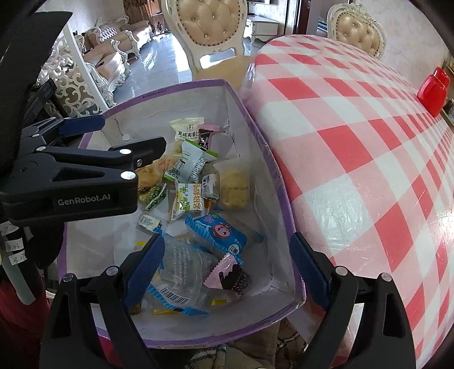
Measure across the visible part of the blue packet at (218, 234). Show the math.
Physical size: about 3.7 cm
Endpoints: (208, 248), (228, 222)
Size in pixels = sqrt((228 - 208)^2 + (248 - 222)^2) = 33 px
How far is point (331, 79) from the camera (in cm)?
22.9
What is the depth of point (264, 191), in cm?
18.9
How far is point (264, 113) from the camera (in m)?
0.182
